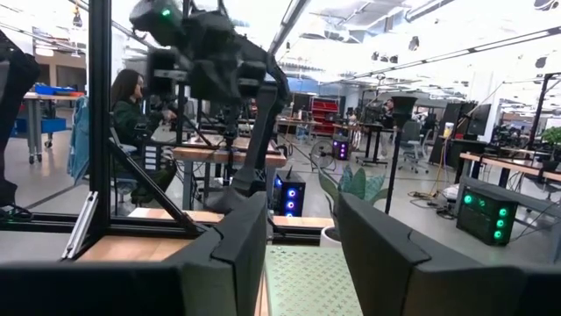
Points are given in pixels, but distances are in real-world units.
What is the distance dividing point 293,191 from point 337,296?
96.99 inches

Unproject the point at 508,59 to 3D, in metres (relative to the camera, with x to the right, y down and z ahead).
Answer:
(3.452, -1.449, 4.229)

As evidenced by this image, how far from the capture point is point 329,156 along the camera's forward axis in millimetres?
5847

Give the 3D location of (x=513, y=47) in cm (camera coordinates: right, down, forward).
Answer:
(349.1, -160.8, 419.8)

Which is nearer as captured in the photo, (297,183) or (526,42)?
(297,183)

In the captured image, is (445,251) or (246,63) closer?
(445,251)

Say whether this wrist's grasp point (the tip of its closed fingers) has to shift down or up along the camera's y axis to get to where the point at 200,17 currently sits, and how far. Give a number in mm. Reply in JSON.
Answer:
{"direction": "up", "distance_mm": 229}

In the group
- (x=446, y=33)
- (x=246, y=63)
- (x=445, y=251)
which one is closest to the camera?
(x=445, y=251)

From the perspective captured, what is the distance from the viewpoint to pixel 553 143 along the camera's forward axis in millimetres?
2432

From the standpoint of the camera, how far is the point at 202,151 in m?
1.889

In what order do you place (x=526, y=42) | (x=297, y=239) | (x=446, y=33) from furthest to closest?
(x=446, y=33) → (x=526, y=42) → (x=297, y=239)

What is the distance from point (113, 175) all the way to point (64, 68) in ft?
17.177

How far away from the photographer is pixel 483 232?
9.575 feet

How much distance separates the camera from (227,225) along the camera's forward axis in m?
0.077

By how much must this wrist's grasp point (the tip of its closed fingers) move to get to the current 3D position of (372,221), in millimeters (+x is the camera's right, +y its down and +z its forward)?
(15, 0, -31)

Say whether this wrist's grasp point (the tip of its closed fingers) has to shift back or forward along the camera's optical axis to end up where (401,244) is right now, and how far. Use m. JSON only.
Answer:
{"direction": "back", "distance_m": 0.043}

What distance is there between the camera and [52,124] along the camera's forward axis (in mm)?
4385

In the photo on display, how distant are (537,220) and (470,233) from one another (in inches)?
24.81

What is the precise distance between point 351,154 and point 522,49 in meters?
3.213

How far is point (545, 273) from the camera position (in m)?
0.034

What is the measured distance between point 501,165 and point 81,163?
151.98 inches

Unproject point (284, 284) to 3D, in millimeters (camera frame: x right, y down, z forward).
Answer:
(6, 148, 325)

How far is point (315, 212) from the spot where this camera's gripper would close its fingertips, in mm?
3316

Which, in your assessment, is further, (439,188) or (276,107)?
(439,188)

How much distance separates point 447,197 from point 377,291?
14.148ft

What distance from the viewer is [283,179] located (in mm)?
2819

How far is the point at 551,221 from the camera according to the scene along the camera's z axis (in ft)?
9.220
